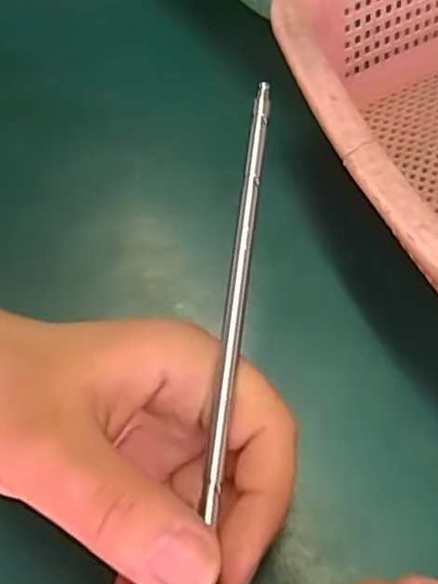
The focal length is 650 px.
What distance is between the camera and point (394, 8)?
285 mm

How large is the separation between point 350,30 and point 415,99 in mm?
50

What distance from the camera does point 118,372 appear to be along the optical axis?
0.637 feet

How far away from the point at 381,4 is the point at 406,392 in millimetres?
173

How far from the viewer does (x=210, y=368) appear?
7.76 inches

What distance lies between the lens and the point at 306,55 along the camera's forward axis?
23.5 centimetres

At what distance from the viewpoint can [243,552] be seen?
7.21 inches

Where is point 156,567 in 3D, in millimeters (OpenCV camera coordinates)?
(-13, 62, 169)

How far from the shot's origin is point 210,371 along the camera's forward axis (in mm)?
197

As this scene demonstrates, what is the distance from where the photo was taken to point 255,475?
0.620 ft

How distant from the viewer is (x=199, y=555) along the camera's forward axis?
0.555ft

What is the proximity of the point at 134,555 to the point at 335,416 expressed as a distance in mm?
109

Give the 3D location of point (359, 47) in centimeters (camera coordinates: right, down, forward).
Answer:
(6.7, -11.7, 29.3)

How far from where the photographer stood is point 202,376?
0.645 ft

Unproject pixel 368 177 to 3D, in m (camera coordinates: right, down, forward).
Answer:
(0.049, -0.038, 0.208)

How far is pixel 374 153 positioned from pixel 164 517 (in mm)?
126
